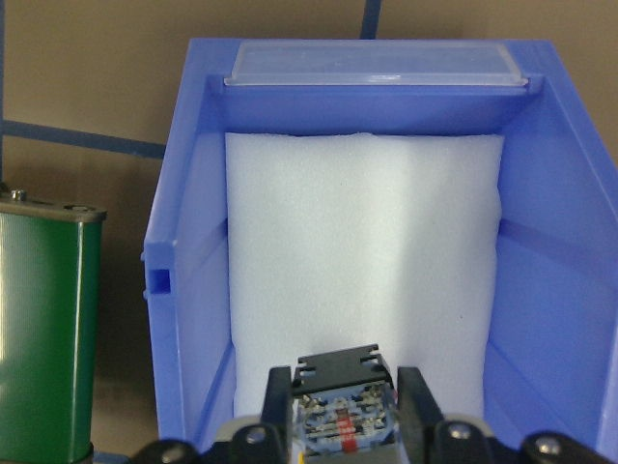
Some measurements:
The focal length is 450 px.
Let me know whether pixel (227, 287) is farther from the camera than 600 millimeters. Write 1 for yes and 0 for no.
0

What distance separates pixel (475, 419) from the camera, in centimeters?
Somewhere near 30.7 centimeters.

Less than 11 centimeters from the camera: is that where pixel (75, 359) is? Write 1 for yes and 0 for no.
0

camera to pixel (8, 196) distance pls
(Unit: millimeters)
About 248 millimeters from the camera.

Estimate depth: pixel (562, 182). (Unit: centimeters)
Roughly 22.2 centimeters from the viewpoint.

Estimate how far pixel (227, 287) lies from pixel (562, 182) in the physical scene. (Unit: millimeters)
Just about 197 millimeters.

